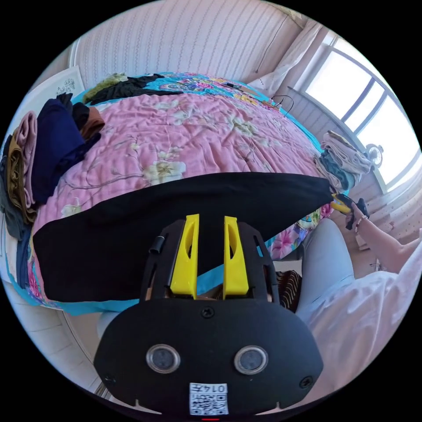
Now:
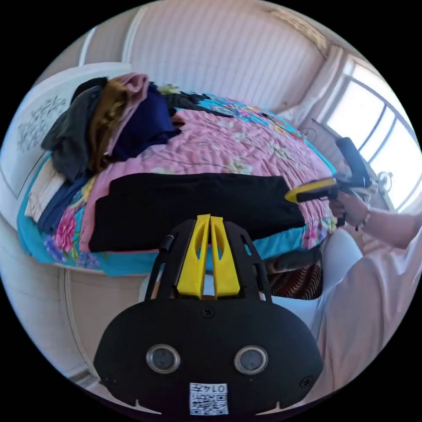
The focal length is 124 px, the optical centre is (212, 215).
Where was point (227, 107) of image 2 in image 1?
[182, 82]
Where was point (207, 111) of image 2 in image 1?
[150, 93]
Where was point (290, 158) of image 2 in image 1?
[257, 133]
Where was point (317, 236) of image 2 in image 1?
[294, 240]
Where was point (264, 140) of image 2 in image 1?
[221, 114]
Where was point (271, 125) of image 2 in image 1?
[237, 95]
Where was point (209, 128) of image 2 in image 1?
[140, 117]
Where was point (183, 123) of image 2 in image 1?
[103, 124]
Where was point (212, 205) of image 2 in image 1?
[112, 255]
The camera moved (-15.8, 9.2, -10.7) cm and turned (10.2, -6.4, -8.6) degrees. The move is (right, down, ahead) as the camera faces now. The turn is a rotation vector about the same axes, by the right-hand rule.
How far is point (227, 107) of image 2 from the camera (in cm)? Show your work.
In image 1: (182, 82)
Lens distortion: too large to triangulate
Depth by eye ≈ 97.2 cm
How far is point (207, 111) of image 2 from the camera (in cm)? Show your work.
In image 1: (150, 93)
Lens distortion: too large to triangulate
Depth by eye ≈ 71.0 cm
